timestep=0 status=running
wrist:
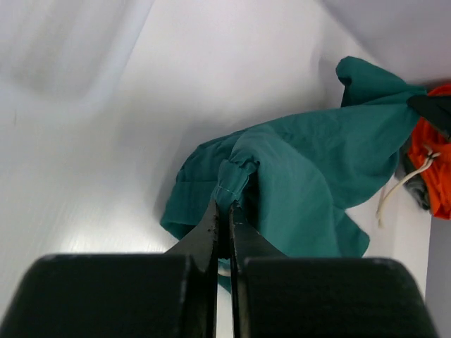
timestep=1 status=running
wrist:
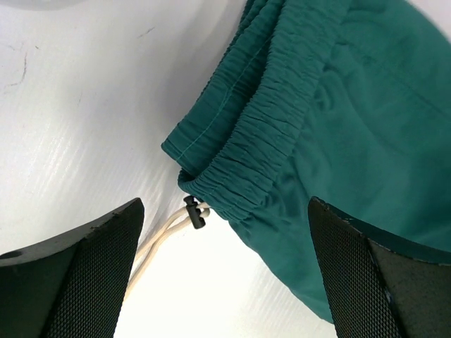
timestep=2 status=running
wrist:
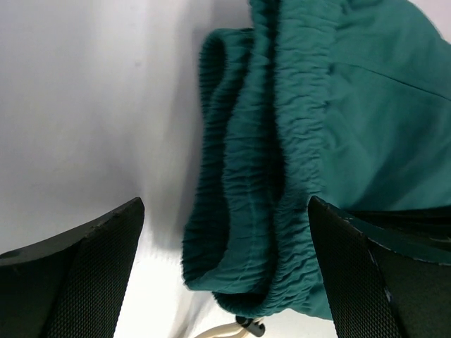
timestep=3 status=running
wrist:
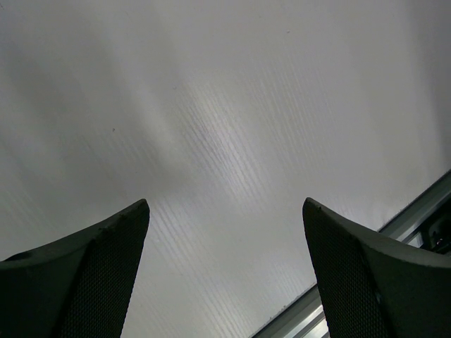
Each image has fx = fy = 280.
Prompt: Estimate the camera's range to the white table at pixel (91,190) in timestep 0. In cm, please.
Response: about 27.3 cm

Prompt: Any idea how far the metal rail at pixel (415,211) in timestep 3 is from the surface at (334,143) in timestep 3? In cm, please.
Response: about 17.4 cm

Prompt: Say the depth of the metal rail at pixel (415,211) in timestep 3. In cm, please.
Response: about 35.1 cm

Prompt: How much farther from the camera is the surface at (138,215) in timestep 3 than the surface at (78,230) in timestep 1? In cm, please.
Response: 3.1 cm

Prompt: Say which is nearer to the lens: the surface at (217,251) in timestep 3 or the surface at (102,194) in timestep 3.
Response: the surface at (102,194) in timestep 3

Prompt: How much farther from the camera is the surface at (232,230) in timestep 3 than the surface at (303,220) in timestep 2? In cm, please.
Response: 10.9 cm

